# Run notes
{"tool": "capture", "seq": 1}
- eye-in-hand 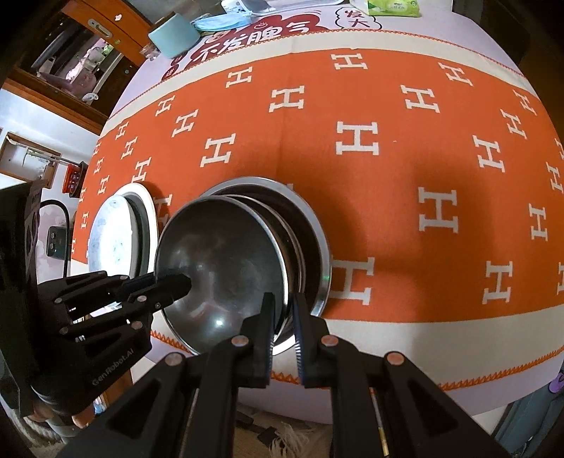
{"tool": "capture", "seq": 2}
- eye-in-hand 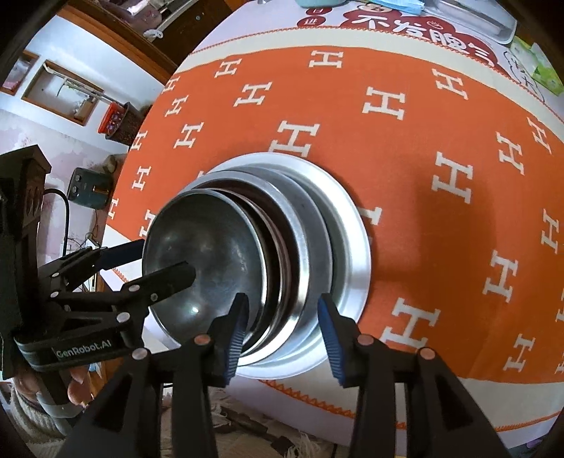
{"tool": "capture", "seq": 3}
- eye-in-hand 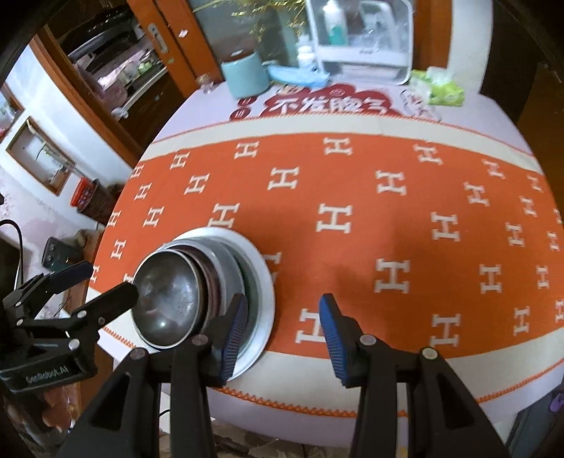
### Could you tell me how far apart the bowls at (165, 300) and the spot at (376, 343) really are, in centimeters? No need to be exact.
22 centimetres

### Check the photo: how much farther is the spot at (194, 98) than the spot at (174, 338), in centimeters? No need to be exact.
41 centimetres

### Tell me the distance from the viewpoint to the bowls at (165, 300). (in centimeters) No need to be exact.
21 centimetres

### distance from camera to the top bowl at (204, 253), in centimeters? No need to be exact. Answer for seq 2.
14 centimetres

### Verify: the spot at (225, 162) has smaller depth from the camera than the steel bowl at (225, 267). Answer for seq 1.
No

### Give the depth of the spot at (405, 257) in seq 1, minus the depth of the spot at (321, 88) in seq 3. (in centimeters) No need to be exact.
-27 centimetres

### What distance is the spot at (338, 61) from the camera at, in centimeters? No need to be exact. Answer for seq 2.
21 centimetres

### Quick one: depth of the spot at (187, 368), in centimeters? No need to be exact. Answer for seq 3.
6 centimetres

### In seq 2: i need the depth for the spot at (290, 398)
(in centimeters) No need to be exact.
18 centimetres

